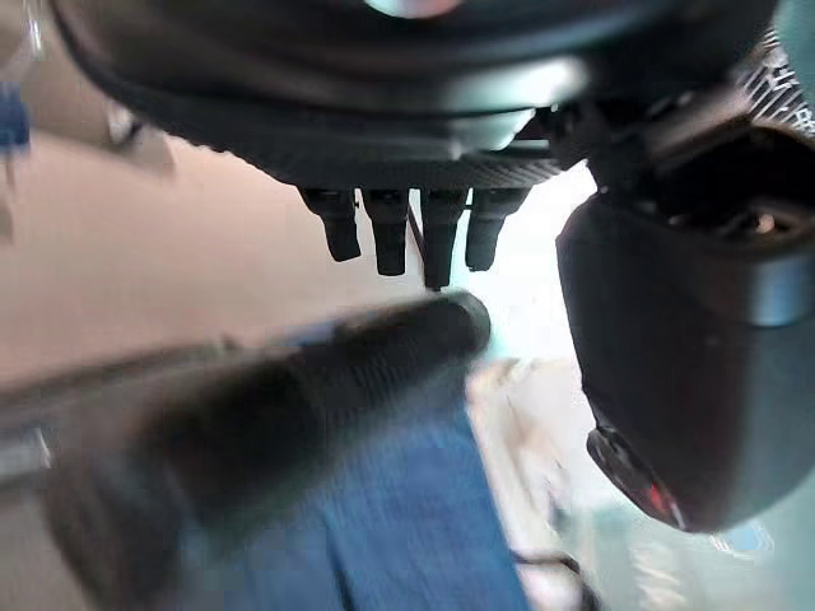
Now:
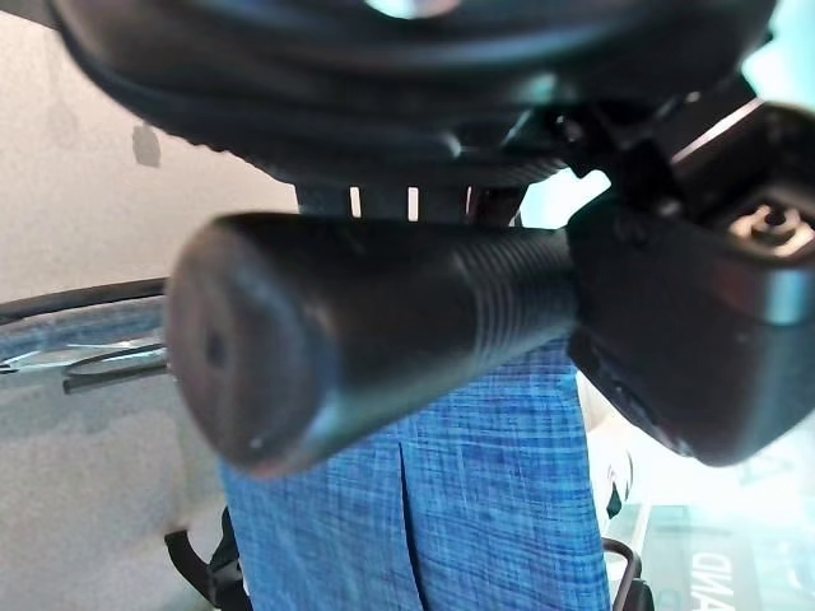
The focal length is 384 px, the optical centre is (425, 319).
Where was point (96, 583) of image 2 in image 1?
out of view
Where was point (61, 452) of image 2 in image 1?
out of view
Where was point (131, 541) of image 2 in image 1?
out of view
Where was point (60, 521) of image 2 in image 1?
out of view
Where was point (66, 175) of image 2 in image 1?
out of view
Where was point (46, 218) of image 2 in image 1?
out of view
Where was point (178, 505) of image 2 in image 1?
out of view
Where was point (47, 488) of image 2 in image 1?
out of view
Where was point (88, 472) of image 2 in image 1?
out of view
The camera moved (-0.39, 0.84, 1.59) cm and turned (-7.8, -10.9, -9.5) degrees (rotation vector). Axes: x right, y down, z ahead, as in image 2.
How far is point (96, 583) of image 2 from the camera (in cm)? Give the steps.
Match in image 1: out of view, so can't triangulate
Depth by eye ≈ 60.5 cm
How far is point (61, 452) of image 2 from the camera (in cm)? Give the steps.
Match in image 1: out of view, so can't triangulate
Depth by eye ≈ 60.0 cm
